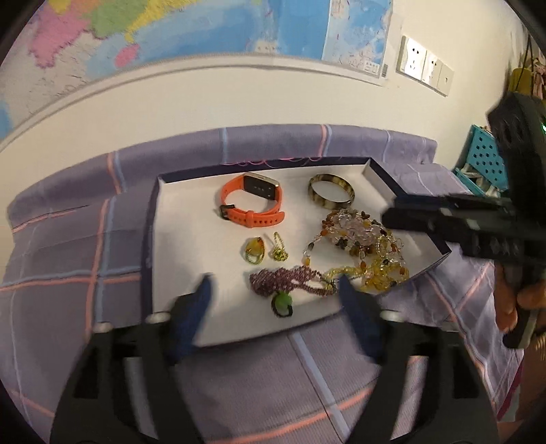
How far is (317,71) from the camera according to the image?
26.2cm

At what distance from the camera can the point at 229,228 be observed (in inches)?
8.10

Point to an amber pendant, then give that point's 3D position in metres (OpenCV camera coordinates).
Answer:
(254, 251), at (-0.017, 0.027, 0.181)

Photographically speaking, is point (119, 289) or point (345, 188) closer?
point (119, 289)

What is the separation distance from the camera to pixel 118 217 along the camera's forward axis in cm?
19.6

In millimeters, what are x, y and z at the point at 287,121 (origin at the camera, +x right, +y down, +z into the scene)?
(21, -159, 312)

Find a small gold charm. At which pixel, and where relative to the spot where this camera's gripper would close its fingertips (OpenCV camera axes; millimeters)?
(279, 252), offset (5, -6, 59)

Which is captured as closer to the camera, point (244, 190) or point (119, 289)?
point (119, 289)

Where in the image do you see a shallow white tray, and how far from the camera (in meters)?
(190, 236), 0.194 meters

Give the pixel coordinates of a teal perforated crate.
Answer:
[484, 160]

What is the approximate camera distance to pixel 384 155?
0.399 metres

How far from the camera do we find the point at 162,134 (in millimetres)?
252

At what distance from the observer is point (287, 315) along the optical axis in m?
0.149

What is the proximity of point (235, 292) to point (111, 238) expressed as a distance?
15.1 centimetres

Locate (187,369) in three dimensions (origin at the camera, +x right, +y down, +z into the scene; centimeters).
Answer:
(-6.2, 10.7, 11.4)

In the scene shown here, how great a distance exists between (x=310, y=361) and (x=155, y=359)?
119 millimetres

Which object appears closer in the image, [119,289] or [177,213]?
[119,289]

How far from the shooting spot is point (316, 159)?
0.870ft

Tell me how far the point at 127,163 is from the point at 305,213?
25.1 cm

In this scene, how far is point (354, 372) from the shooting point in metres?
0.122

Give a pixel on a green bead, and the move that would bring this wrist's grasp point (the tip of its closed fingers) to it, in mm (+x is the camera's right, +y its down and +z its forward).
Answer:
(283, 301), offset (7, 27, 22)

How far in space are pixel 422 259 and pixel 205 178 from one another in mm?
276

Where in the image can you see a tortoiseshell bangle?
[330, 195]
